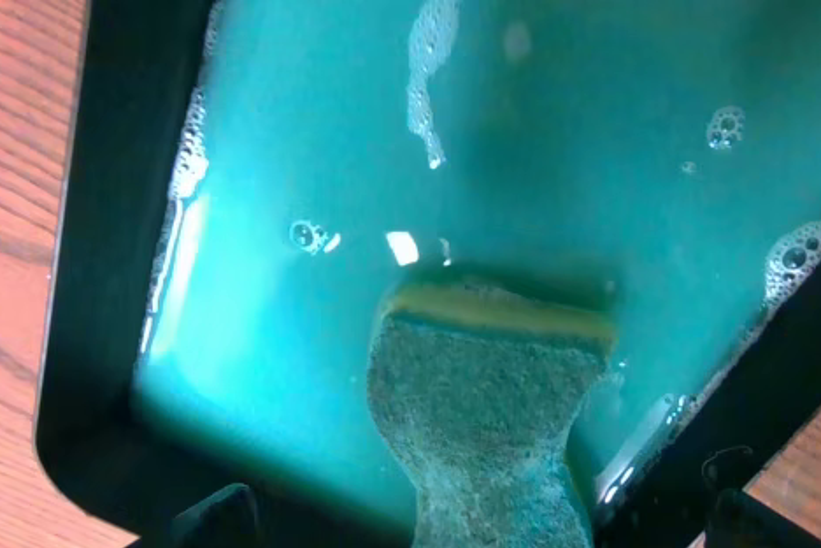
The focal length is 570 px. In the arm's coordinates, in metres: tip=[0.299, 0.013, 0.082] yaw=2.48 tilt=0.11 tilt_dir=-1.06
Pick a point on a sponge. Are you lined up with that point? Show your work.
Sponge: pixel (488, 359)
Where the gripper would land: (501, 364)
Offset right in the picture ≈ -0.003 m
Offset up in the picture ≈ 0.001 m
Picture right, in the arm's axes = (cos(yaw), sin(yaw)) = (cos(2.48), sin(2.48)) = (-0.789, 0.614)
Picture up, in the arm's axes = (-sin(yaw), cos(yaw)) = (-0.614, -0.789)
Move = offset right × picture right + offset up × picture up = -0.003 × (-0.789, 0.614) + 0.001 × (-0.614, -0.789) = (0.002, -0.003) m
Goal = tip + move = (0.299, 0.013) + (0.002, -0.003) = (0.301, 0.010) m
Length of the move = √(0.002² + (-0.003)²) = 0.004 m
Lined up (within 0.02 m)? 0.004 < 0.02, so yes
